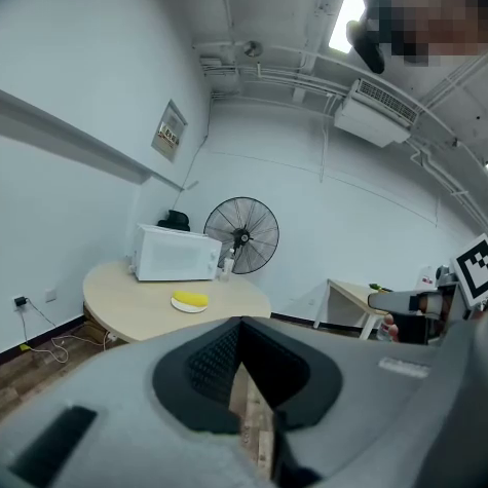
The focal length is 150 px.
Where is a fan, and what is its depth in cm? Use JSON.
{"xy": [245, 224], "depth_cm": 155.8}
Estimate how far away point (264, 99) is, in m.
1.773
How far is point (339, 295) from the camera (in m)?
1.908
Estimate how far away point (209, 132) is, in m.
2.026
